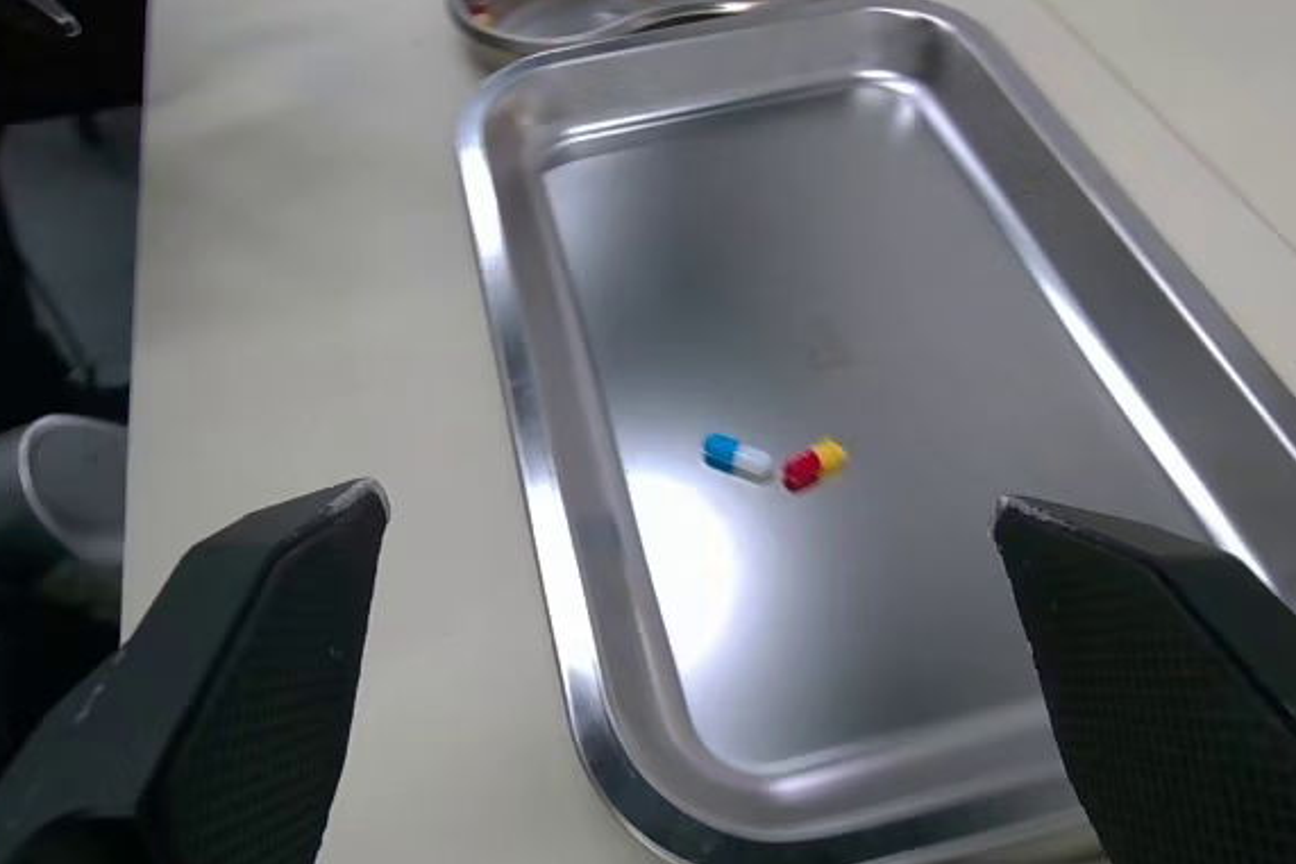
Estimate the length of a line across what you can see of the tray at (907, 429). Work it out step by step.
Actual span: about 20.6 cm
Edges: (526, 505), (1259, 359)
Span in pixels = sqrt((1259 - 526)^2 + (505 - 359)^2) = 747 px
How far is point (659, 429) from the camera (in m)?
0.275
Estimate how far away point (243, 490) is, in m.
0.274
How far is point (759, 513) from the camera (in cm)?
25.8
